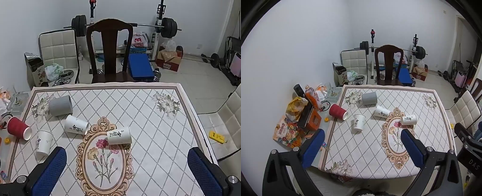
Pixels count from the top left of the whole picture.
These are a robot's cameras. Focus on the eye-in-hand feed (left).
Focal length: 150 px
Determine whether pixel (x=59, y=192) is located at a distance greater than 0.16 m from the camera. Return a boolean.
true
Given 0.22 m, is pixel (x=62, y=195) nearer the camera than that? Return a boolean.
false
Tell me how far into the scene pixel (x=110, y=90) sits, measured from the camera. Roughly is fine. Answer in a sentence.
Pixel (x=110, y=90) sits about 0.78 m away.
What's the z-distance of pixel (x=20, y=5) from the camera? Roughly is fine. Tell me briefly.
Roughly 0.79 m.
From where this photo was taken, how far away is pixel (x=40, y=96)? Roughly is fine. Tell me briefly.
Roughly 0.73 m.
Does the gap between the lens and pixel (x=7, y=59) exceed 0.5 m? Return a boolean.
true
